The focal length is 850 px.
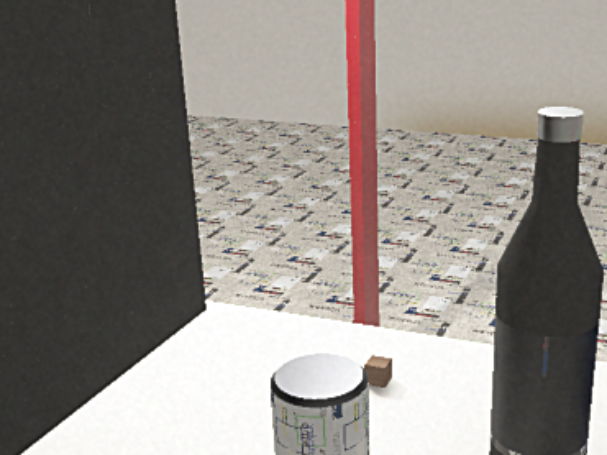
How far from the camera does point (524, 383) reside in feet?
1.992

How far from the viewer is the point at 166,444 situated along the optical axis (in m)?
0.750

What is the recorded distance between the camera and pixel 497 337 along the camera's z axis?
0.621 m

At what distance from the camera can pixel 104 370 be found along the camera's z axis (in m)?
0.618

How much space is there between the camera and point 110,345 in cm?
62.2

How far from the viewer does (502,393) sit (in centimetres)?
62.6

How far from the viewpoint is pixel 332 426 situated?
1.989 feet

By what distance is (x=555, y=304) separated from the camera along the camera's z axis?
1.894ft

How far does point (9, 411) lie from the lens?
53.8 centimetres

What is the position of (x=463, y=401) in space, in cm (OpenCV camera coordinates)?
(15.0, 16.3, 78.6)
